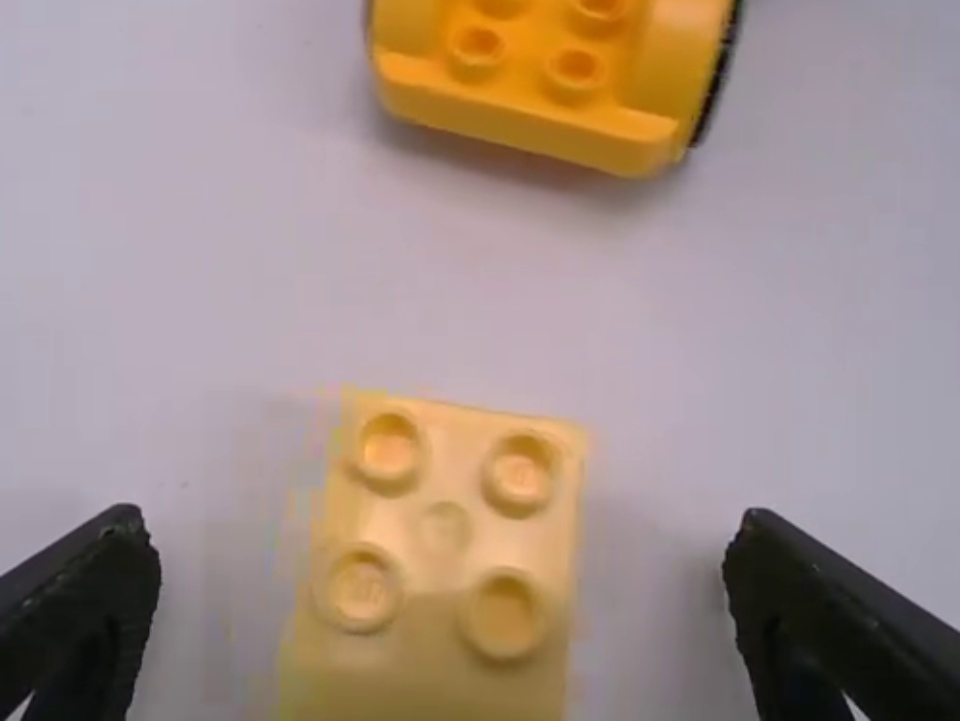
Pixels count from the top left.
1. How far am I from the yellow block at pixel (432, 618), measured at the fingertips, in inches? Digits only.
0.5
